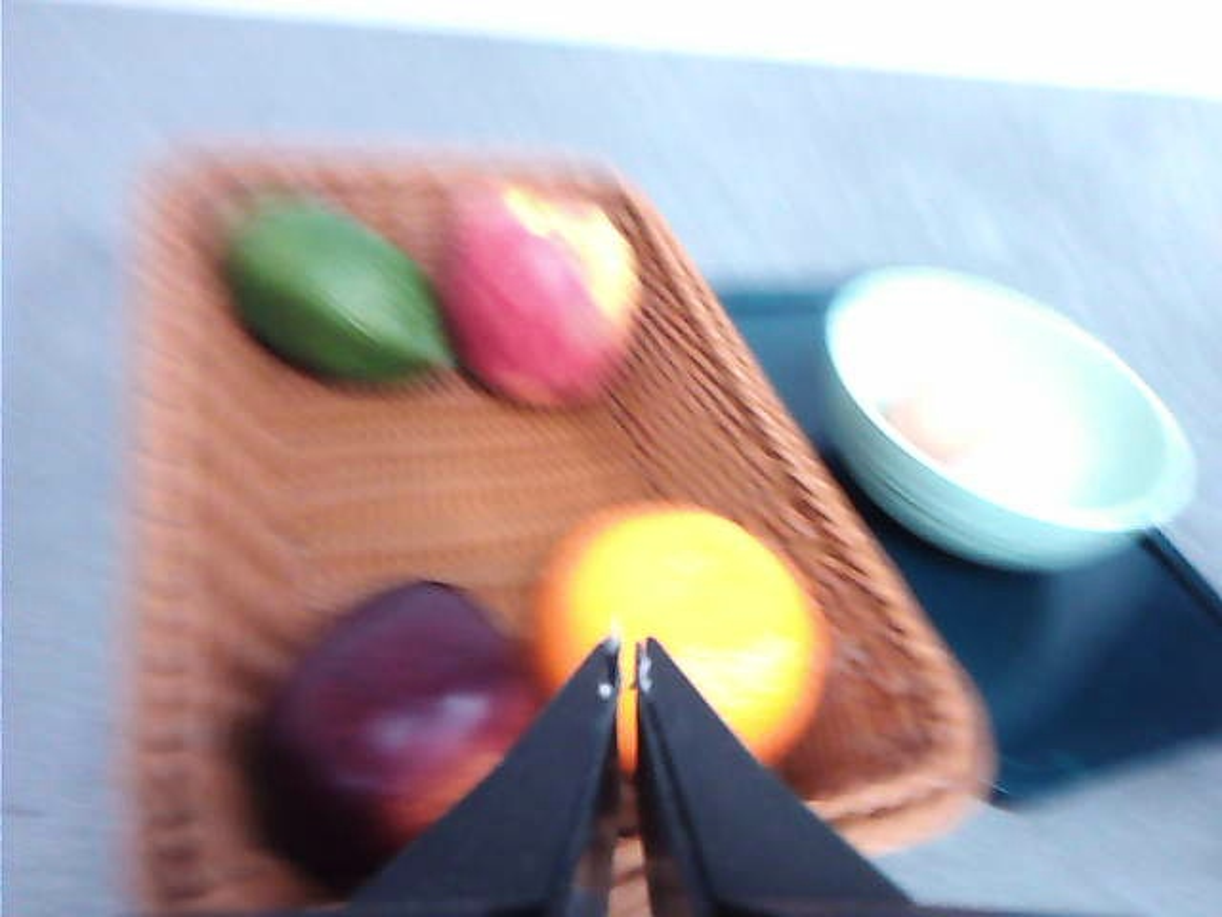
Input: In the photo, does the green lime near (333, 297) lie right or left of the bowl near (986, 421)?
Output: Left.
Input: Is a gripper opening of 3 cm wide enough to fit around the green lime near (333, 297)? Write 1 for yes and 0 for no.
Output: 0
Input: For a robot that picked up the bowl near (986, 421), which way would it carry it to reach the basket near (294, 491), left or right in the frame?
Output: Left.
